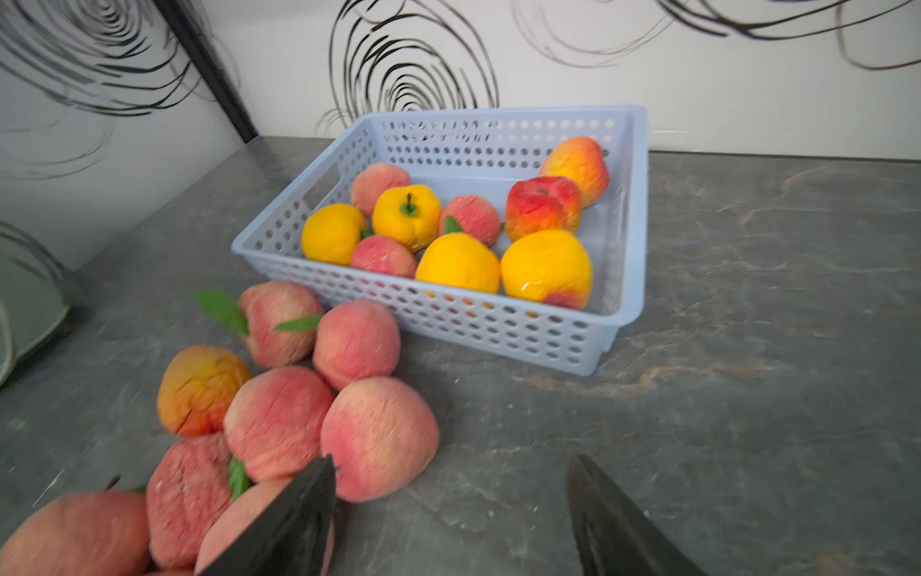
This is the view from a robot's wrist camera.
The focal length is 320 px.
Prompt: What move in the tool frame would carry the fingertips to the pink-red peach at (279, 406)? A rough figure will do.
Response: 11 cm left, then 7 cm down, then 9 cm forward.

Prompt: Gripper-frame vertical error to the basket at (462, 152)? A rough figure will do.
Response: 5 cm up.

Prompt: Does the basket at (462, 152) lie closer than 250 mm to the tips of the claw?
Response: No

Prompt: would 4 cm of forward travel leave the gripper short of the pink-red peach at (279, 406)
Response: Yes

